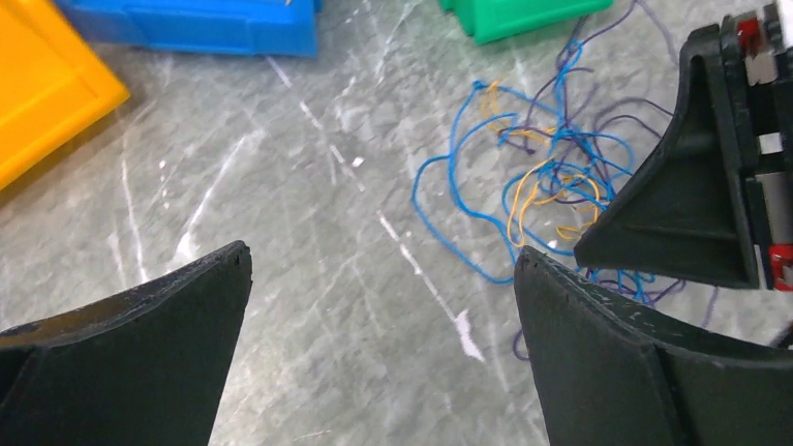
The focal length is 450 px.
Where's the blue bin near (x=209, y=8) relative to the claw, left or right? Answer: Compared with the jaws, the blue bin near (x=209, y=8) is off to the left.
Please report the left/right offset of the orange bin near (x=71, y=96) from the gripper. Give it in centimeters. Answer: The lateral move that lines the hand up with the orange bin near (x=71, y=96) is 18.8 cm left.
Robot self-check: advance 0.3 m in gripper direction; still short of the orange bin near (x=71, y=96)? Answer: no
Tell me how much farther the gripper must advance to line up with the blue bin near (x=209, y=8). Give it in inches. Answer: Along where the gripper points, the separation between its tips and the blue bin near (x=209, y=8) is 7.1 in.
